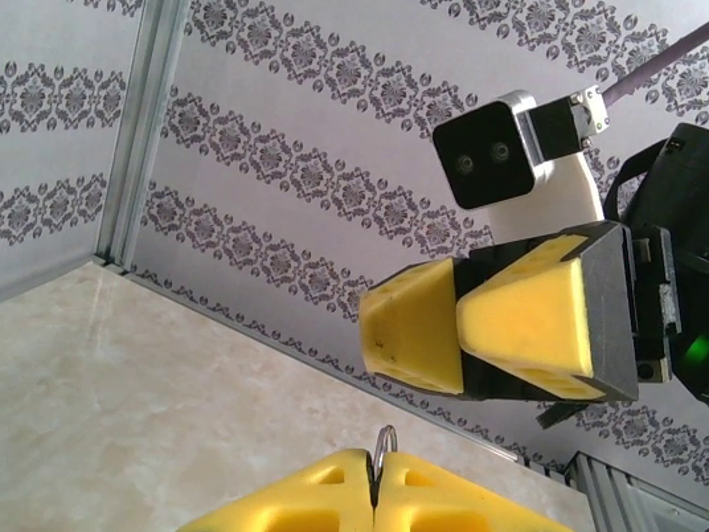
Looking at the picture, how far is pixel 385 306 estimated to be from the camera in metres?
0.187

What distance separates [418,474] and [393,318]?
0.358ft

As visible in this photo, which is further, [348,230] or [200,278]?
[200,278]

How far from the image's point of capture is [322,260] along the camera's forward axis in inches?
28.18

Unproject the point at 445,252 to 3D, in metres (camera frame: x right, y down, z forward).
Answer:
(0.118, -0.017, 0.673)

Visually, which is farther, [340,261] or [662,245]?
[340,261]

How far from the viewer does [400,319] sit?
0.190 m

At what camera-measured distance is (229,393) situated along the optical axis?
560mm

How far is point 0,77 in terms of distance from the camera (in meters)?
0.502

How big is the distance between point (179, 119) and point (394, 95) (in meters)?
0.290

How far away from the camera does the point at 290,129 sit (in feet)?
2.209

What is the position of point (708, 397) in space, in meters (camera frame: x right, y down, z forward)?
(0.179, 0.066, 0.252)

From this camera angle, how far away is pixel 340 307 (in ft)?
2.397

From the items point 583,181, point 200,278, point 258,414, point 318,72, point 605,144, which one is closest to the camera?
point 583,181

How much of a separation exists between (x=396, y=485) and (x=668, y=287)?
0.160 meters

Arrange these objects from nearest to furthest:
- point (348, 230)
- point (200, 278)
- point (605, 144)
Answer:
point (605, 144) < point (348, 230) < point (200, 278)

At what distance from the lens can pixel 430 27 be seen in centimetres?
60.1

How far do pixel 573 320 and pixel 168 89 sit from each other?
2.202 ft

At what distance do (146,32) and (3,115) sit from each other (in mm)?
212

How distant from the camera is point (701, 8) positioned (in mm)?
535

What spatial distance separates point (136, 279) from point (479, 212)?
0.482m

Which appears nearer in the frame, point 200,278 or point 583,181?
point 583,181

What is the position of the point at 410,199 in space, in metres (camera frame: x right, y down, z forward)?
(0.072, -0.084, 0.663)
